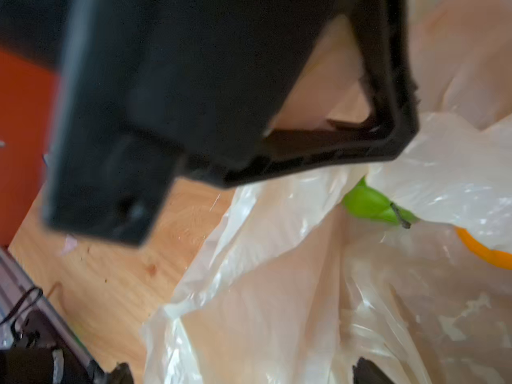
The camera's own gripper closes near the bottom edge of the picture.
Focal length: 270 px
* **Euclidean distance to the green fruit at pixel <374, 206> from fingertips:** 15.0 cm
